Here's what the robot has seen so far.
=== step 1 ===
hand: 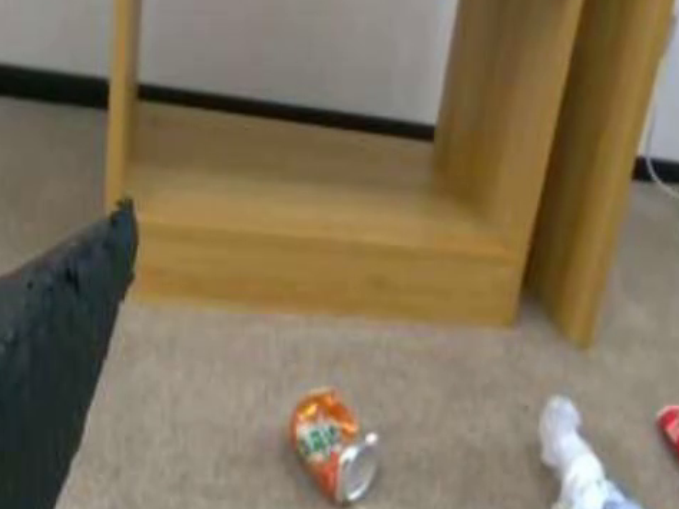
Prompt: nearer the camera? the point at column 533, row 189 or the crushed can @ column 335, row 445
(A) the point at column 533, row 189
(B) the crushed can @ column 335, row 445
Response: B

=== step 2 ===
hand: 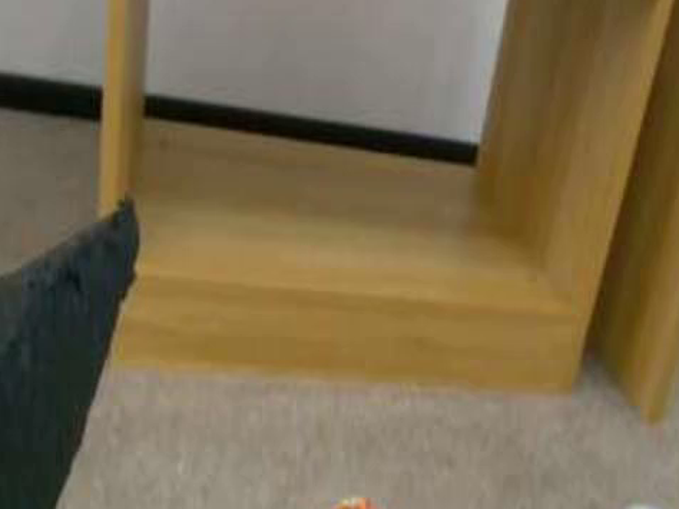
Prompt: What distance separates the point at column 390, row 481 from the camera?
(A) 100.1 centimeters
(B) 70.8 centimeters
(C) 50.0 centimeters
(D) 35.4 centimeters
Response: B

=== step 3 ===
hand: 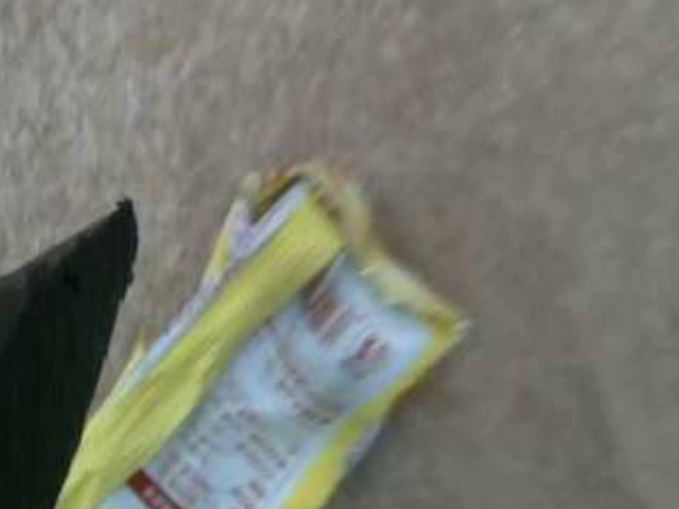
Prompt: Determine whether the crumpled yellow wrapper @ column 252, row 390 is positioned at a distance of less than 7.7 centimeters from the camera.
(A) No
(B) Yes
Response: A

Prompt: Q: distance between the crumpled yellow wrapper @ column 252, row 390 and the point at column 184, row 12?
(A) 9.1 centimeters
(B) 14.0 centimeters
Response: A

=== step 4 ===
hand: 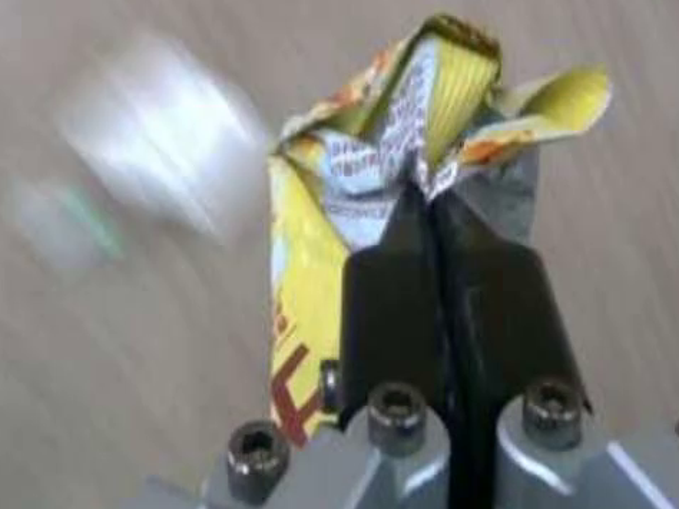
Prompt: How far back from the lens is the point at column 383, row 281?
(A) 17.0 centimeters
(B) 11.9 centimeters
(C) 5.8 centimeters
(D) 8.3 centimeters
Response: B

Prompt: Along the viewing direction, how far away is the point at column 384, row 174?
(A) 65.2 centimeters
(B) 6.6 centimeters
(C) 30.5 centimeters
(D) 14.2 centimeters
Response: D

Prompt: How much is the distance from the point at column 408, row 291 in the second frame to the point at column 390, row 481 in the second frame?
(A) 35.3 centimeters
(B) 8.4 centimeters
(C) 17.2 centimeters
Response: C

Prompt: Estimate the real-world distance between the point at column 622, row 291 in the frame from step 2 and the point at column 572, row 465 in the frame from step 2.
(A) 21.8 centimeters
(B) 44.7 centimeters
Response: A

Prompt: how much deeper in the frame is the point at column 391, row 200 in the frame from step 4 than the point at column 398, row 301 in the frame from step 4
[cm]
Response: 2.8 centimeters

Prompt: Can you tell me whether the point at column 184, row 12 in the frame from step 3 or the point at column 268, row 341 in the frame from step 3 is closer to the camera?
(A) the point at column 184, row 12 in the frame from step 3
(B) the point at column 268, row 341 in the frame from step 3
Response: B

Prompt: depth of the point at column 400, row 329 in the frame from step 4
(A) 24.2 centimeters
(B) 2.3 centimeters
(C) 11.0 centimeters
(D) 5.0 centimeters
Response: C

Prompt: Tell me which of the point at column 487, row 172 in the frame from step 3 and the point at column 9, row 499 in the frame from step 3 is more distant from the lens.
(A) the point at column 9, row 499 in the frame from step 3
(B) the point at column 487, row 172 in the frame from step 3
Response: B

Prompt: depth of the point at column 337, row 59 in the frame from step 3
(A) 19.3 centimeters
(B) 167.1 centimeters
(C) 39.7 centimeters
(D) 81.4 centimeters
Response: A

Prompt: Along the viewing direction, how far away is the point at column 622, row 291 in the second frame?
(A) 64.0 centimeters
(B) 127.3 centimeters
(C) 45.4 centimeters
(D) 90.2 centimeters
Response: D

